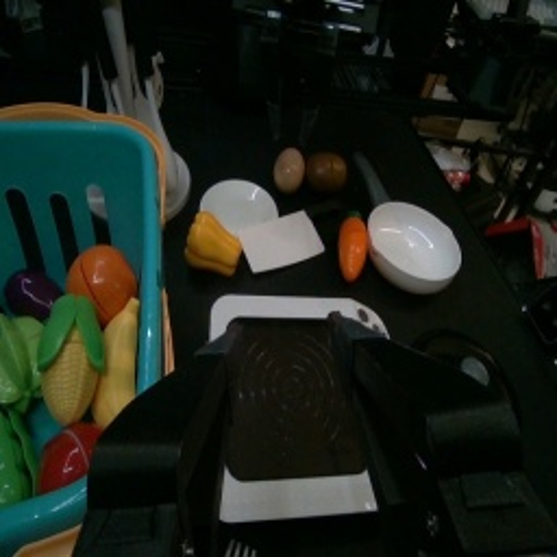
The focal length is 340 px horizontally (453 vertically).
| 3D distance between the blue-green basket at 44,240 and the spot at pixel 212,155 (metres) | 0.27 |
